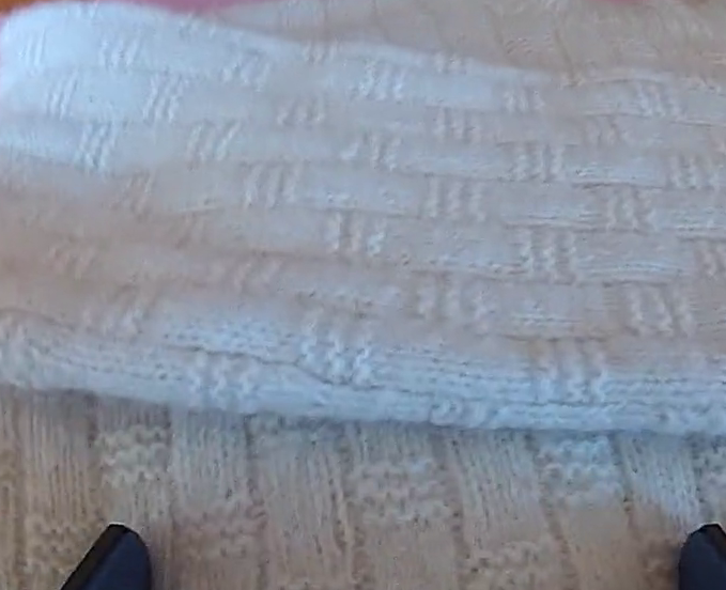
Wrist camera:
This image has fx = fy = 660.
Input: What's nearer the camera in this picture, point (x=653, y=278) or point (x=156, y=26)? Answer in JSON.
Output: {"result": "point (x=653, y=278)"}
Input: Report the depth value at point (x=597, y=424). Give it in mm. Answer in JSON.
Output: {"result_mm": 106}
Input: Guess how far point (x=361, y=413) is from the lens. Give it in mm. Answer in JSON.
Output: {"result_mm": 108}
Input: What's the camera's distance to point (x=442, y=393)? Give it in mm. Answer in JSON.
Output: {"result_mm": 106}
Input: How far into the scene is point (x=608, y=253), counting from the camera? Give it in mm. Answer in JSON.
Output: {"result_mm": 126}
